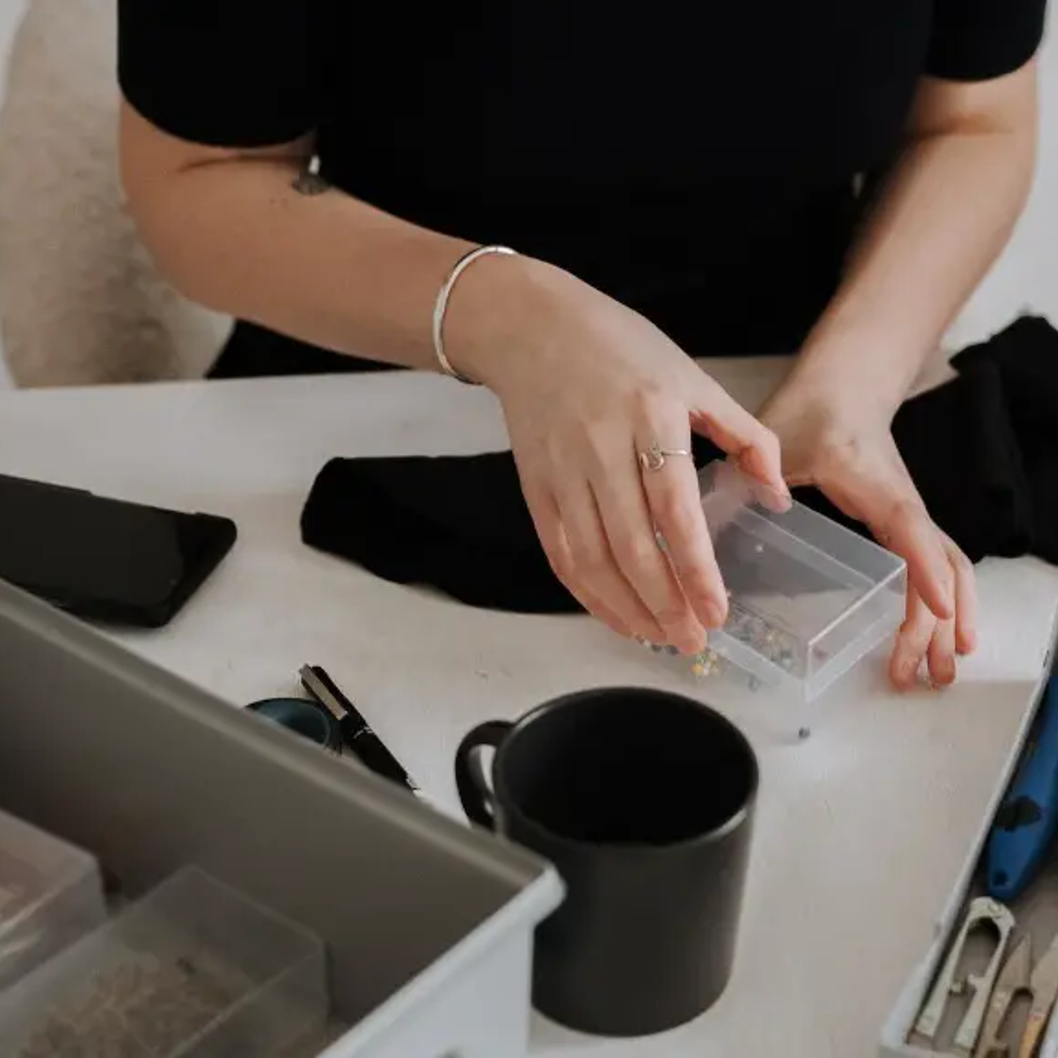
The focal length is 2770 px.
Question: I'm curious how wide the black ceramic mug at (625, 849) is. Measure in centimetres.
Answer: 8.8 cm.

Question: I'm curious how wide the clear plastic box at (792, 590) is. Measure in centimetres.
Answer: 8.1 cm.

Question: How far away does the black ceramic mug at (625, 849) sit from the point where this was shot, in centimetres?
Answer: 82.7 cm.

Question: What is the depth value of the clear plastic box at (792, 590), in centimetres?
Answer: 102.0 cm.

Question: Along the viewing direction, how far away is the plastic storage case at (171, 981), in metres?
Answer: 0.843 m.

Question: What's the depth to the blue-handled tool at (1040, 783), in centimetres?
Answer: 95.8 cm.

